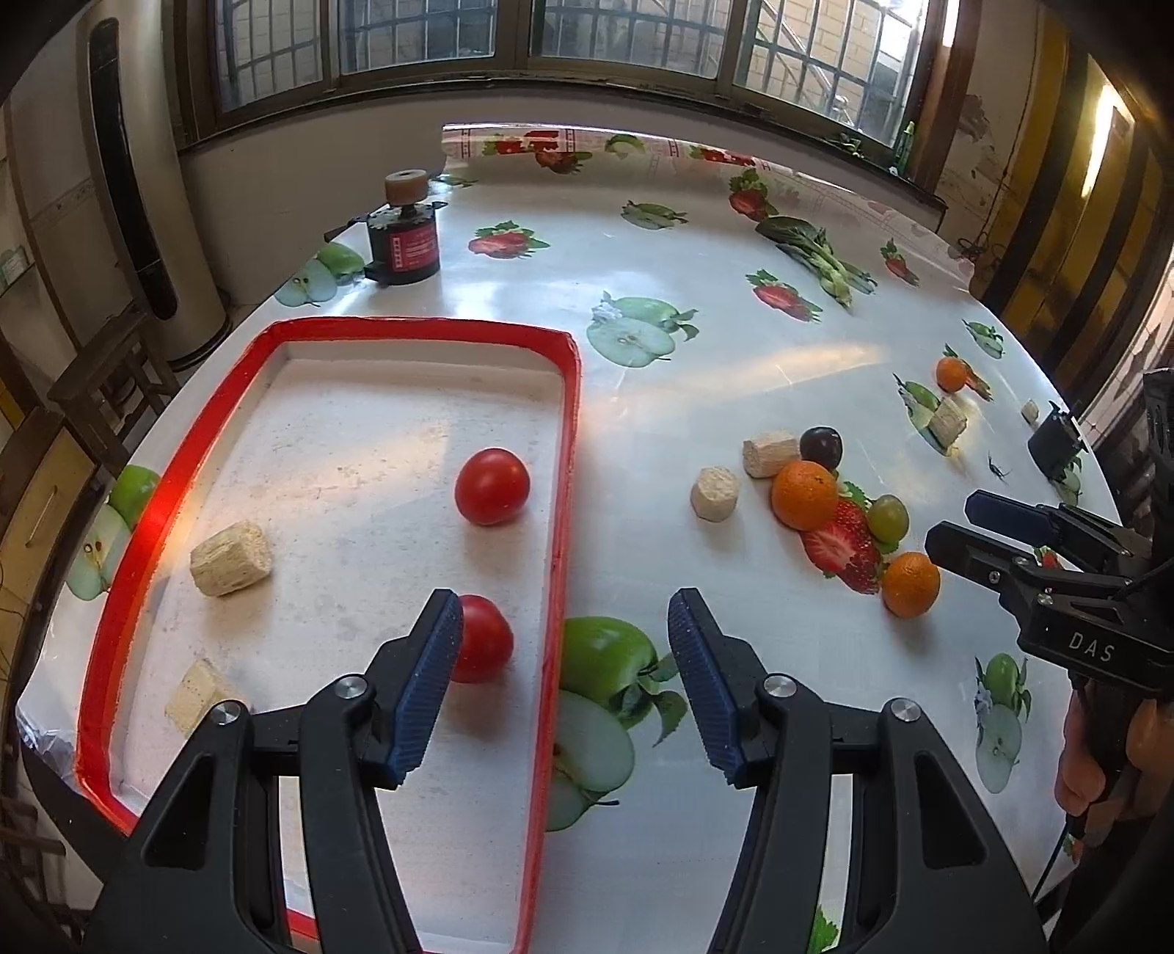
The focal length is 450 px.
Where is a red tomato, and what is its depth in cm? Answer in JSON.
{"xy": [491, 481], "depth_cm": 18.6}
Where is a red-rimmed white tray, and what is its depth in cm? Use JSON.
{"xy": [340, 432], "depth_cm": 22.6}
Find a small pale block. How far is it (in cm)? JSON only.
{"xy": [234, 558], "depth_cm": 15.3}
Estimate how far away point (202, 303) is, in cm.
129.3
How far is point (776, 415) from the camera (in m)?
0.266
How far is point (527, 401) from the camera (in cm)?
25.1
